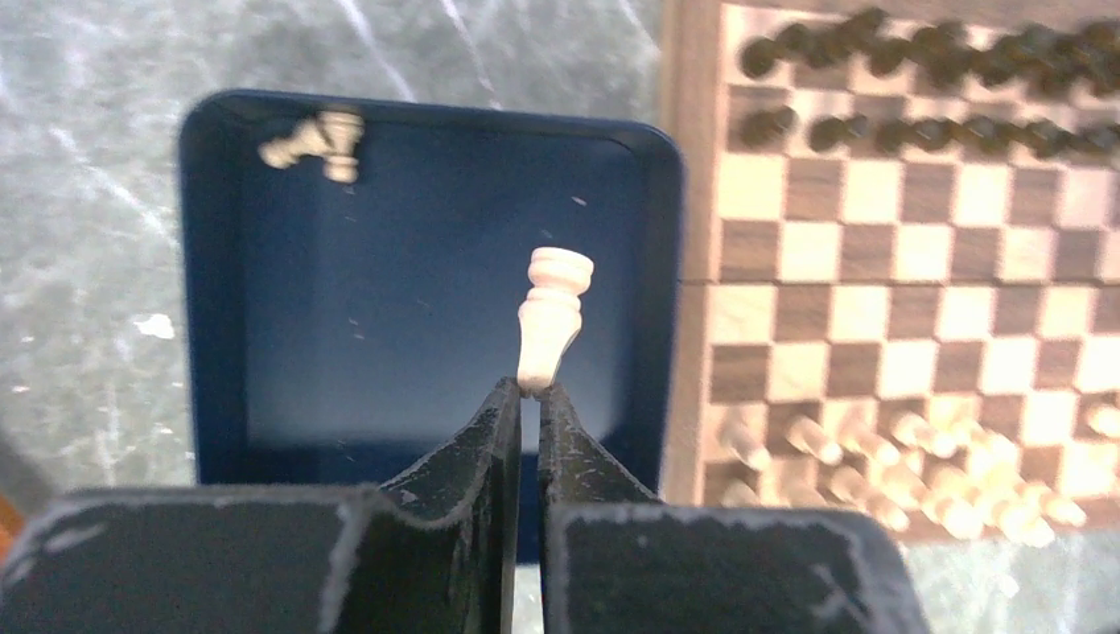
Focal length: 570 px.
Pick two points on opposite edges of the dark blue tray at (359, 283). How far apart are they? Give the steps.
Physical span ≈ 18.9 cm
Edge pixels: (187, 286), (674, 293)
Apparent span = √((674 - 187)² + (293 - 286)²) = 487 px
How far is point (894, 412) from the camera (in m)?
0.293
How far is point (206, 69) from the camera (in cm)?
24.0
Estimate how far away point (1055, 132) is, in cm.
27.3
